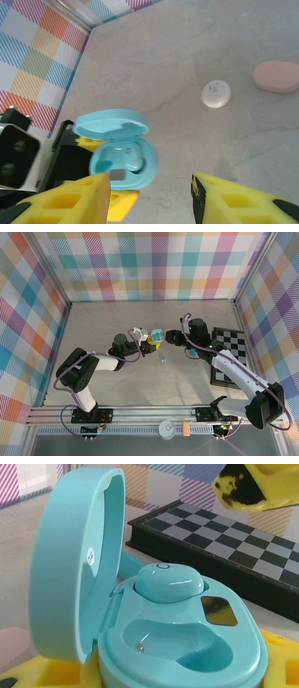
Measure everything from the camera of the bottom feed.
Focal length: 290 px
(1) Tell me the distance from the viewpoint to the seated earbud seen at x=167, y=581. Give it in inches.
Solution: 3.2
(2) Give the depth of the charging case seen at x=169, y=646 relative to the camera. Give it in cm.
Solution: 6.7
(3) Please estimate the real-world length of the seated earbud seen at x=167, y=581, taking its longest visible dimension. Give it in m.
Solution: 0.020
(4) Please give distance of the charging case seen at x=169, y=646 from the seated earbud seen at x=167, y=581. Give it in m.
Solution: 0.020
